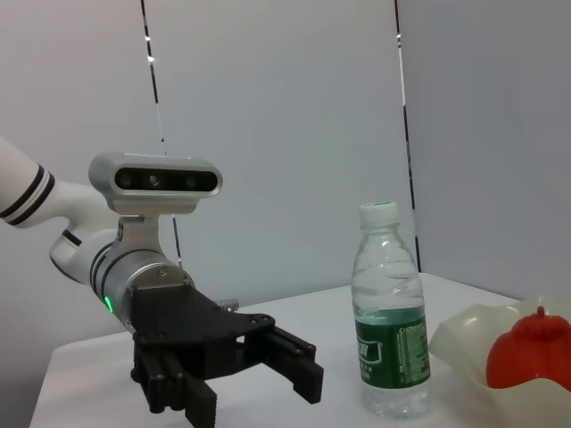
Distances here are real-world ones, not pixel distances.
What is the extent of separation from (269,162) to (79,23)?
1.107 ft

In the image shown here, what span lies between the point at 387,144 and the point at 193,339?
668mm

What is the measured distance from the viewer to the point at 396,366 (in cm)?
43.7

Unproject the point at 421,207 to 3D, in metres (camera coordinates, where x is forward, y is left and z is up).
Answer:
(0.912, -0.219, 0.013)

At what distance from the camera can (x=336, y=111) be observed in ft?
2.908

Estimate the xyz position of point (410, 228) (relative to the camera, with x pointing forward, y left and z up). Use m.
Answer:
(0.935, -0.206, -0.023)

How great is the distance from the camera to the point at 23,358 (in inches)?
30.87

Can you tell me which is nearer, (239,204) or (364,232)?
(364,232)

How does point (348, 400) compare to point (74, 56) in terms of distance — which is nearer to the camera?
point (348, 400)

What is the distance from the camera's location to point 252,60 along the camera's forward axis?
0.844m

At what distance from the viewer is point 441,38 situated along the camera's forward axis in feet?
2.633

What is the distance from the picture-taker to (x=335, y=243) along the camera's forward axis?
90.6 cm

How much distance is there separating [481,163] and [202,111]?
41.7 cm

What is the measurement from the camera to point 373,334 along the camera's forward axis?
441 millimetres

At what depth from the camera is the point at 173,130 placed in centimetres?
82.1

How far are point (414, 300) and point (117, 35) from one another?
0.595 m

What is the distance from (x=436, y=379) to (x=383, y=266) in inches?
5.95

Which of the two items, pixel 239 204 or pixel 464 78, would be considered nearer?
pixel 464 78

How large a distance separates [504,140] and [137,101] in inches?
20.41

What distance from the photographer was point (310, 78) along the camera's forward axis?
2.855 ft

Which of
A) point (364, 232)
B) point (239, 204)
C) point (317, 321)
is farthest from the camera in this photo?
point (239, 204)

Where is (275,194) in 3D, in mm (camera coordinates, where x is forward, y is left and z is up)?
(872, 26, 33)

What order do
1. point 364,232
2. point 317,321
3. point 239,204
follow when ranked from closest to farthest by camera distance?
point 364,232
point 317,321
point 239,204
